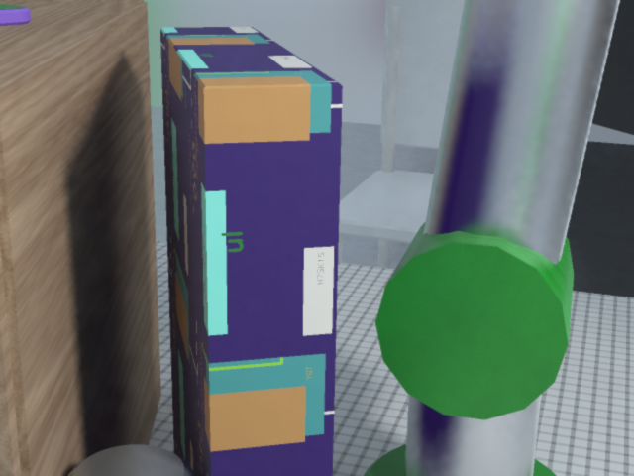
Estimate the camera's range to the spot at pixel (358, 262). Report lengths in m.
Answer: 2.968 metres
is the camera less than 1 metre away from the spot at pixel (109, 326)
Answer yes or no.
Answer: Yes
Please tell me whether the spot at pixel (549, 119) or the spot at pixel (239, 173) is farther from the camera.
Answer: The spot at pixel (549, 119)
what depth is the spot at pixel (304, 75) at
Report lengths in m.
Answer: 0.371 metres
